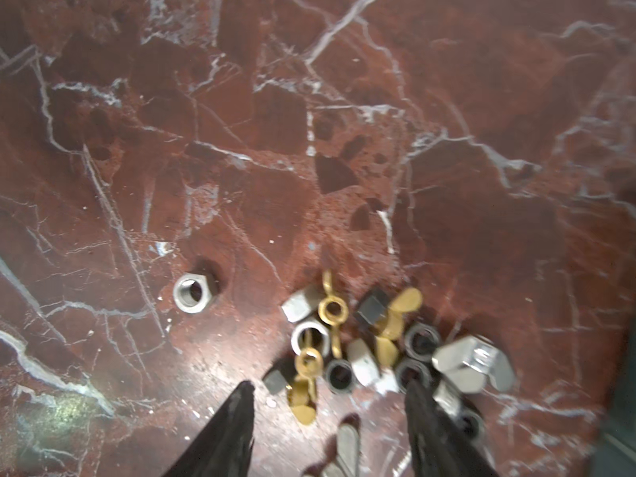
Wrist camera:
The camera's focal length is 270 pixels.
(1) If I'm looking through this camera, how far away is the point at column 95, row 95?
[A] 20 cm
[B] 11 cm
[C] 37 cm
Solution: [A]
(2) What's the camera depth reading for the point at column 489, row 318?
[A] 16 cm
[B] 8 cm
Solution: [A]
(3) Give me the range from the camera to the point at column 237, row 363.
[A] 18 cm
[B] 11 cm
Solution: [A]
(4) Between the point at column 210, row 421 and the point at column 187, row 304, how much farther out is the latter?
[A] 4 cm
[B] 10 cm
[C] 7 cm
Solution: [B]
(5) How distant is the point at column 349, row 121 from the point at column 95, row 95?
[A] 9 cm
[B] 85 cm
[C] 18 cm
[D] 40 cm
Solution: [C]
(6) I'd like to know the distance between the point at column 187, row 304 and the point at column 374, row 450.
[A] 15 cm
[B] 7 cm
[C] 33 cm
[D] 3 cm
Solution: [A]
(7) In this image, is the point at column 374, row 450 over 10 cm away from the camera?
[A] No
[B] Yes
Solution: [B]
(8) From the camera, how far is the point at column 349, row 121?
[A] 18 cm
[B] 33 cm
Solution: [A]
